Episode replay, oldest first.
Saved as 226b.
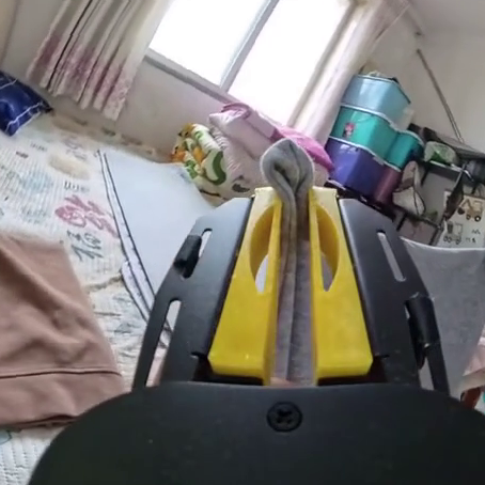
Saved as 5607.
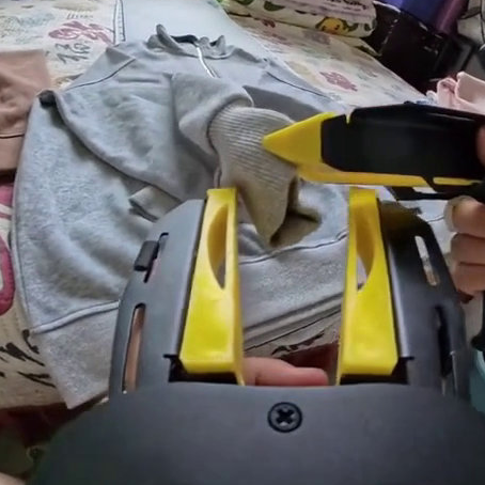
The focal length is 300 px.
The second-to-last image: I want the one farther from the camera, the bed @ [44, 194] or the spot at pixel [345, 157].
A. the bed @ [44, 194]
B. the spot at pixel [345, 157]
B
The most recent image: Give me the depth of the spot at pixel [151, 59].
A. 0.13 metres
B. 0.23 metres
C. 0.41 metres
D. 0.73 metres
D
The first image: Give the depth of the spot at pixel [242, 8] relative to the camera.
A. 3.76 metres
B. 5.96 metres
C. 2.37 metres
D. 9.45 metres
C
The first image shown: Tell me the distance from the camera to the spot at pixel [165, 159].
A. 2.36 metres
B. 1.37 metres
A
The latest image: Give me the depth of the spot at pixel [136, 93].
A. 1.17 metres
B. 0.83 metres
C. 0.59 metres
C
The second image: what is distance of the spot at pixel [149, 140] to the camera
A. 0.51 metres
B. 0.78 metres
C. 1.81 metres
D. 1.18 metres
A
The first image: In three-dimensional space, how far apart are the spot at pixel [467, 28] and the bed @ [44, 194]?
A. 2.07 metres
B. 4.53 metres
B
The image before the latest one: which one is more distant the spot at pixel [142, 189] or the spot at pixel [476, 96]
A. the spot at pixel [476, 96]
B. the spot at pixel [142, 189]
A
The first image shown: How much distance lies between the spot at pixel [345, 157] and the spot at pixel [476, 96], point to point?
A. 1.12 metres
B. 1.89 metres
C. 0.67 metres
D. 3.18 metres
B
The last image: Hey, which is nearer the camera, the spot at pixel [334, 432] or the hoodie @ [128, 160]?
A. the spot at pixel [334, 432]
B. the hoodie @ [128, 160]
A
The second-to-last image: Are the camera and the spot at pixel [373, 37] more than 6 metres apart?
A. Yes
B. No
B
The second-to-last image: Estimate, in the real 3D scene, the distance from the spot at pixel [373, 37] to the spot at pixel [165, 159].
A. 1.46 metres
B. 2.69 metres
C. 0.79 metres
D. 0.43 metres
B
